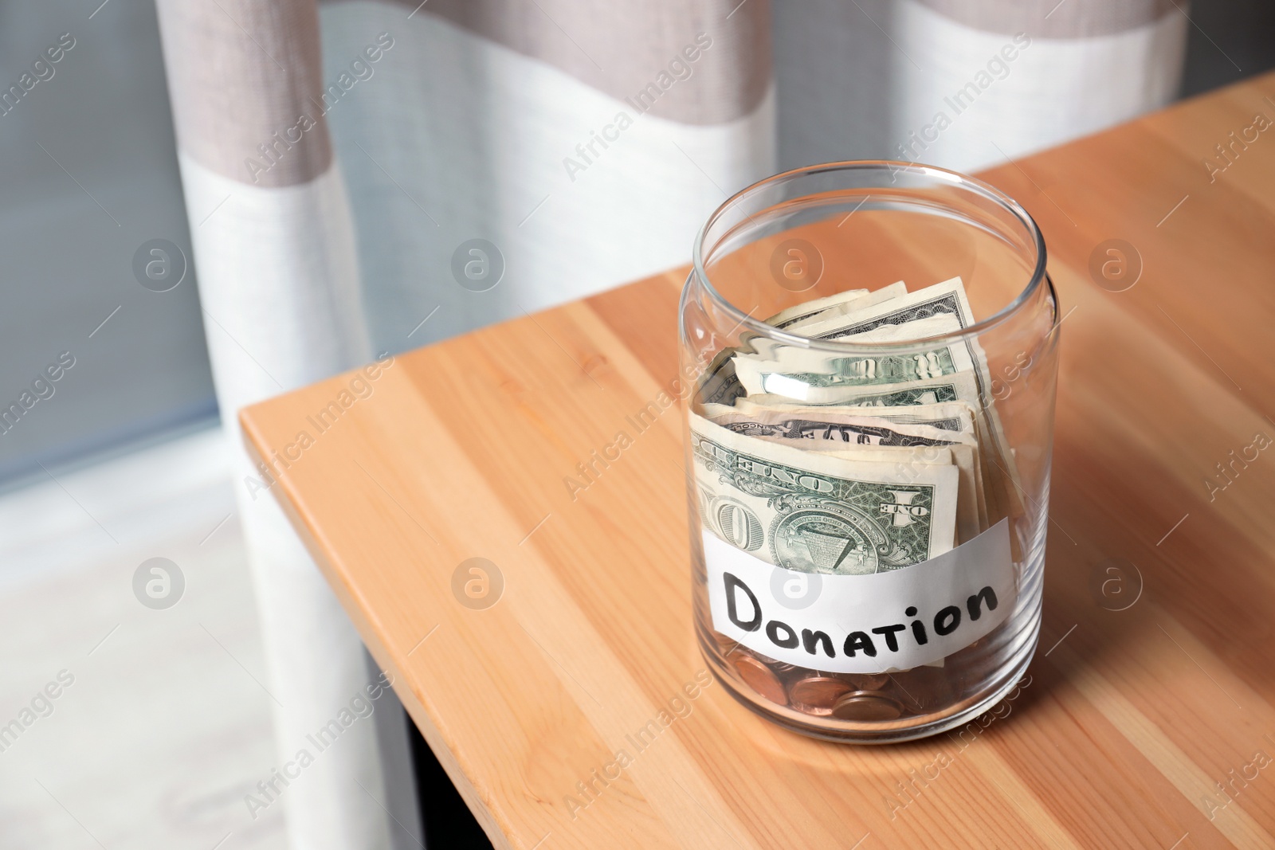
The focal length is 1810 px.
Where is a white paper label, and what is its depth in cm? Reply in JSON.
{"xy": [862, 607], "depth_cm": 53.3}
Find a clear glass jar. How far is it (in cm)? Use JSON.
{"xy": [868, 446], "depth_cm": 51.9}
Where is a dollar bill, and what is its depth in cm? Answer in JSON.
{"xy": [820, 505], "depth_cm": 51.7}
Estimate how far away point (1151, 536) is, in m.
0.636
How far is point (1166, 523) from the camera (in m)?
0.643
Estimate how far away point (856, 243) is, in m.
0.650
